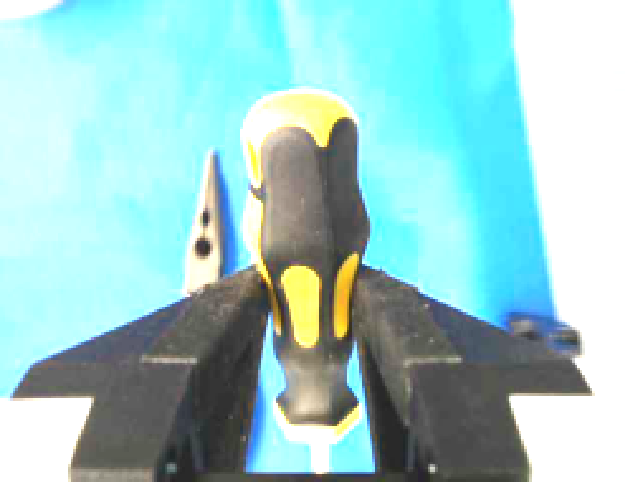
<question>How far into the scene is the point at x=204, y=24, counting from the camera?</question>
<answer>about 31.8 centimeters</answer>
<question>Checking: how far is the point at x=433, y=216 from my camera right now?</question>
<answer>about 30.3 centimeters</answer>
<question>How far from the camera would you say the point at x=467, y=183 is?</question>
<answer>about 29.9 centimeters</answer>
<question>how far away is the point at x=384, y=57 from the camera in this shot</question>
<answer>about 30.3 centimeters</answer>
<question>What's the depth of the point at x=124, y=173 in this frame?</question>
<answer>about 33.1 centimeters</answer>
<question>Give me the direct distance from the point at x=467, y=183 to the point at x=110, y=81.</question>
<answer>about 18.4 centimeters</answer>
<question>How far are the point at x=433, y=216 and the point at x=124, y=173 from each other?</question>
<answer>about 15.6 centimeters</answer>
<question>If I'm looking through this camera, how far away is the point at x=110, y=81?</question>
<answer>about 32.9 centimeters</answer>
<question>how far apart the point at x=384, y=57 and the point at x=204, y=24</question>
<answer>about 9.0 centimeters</answer>
